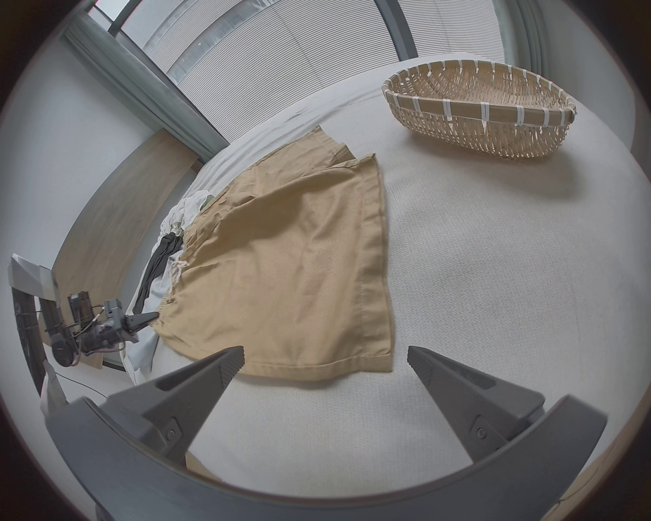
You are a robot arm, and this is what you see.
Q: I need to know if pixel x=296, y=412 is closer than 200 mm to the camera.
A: yes
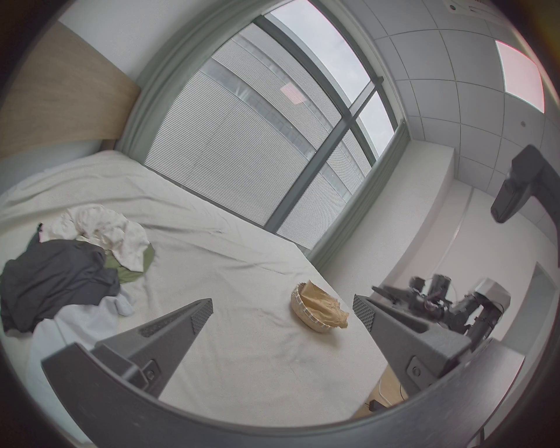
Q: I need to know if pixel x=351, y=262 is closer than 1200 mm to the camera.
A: no
